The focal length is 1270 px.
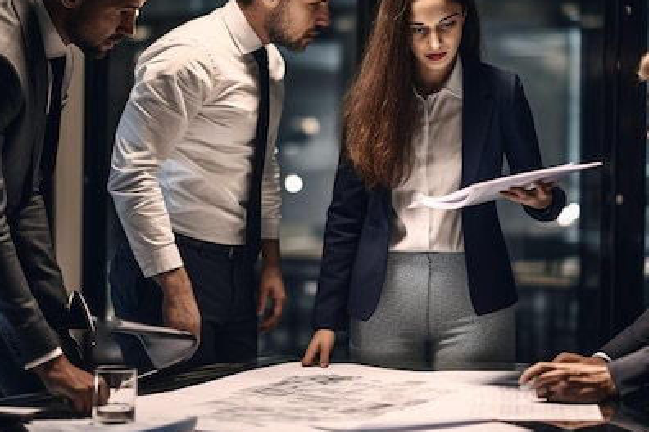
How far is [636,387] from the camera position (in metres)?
2.11

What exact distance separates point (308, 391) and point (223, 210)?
3.17 feet

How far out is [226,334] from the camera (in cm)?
302

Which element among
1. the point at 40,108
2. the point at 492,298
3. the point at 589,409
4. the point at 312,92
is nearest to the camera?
the point at 589,409

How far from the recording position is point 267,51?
315 centimetres

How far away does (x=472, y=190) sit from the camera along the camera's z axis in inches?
92.5

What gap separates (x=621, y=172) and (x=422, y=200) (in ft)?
6.47

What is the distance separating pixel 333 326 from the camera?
8.91 feet

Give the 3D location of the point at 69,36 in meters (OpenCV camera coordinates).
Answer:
(-0.48, -0.34, 2.43)

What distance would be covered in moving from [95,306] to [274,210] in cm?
171

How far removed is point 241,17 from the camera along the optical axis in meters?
3.07

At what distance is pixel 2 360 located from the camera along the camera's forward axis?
2.44 m

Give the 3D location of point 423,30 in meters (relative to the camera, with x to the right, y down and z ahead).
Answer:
(0.22, -0.42, 2.84)

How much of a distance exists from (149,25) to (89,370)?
3.21 m

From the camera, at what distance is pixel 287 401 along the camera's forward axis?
203cm

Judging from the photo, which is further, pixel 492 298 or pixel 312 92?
pixel 312 92

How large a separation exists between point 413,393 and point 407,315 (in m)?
0.71

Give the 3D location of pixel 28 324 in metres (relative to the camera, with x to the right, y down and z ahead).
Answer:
(-0.47, 0.17, 2.04)

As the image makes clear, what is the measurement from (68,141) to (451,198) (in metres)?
2.51

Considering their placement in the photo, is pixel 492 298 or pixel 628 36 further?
pixel 628 36

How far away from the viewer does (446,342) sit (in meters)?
2.83

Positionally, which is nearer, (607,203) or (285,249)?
(607,203)

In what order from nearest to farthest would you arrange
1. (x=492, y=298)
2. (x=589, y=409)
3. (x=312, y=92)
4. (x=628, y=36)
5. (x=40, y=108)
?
(x=589, y=409)
(x=40, y=108)
(x=492, y=298)
(x=628, y=36)
(x=312, y=92)
